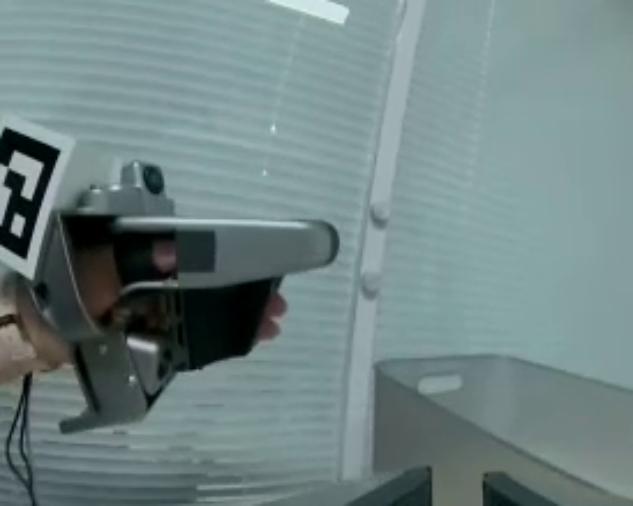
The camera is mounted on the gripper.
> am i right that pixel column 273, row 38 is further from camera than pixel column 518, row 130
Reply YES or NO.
NO.
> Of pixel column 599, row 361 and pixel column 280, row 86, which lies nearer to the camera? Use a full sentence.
Comparing how far pixel column 599, row 361 and pixel column 280, row 86 are from the camera, the nearer is pixel column 280, row 86.
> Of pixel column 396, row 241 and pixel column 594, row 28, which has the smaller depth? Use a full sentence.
Measured from the camera, the closer of pixel column 396, row 241 and pixel column 594, row 28 is pixel column 396, row 241.
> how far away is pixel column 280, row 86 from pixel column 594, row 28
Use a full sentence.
Pixel column 280, row 86 lies at a distance from pixel column 594, row 28 of about 86.0 centimetres.
